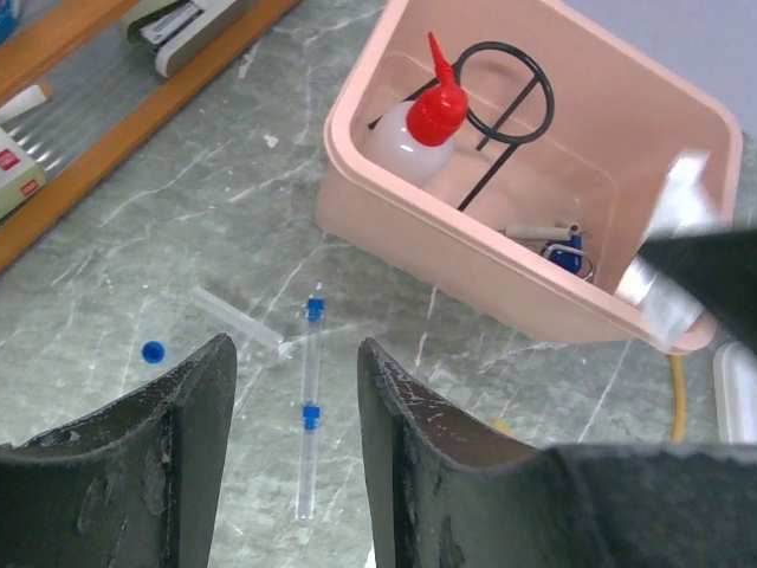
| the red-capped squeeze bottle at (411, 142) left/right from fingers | Right 3 inches |
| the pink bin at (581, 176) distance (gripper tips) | 18 inches |
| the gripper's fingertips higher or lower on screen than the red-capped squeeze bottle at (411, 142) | Lower |
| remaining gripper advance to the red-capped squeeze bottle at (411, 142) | 9 inches |
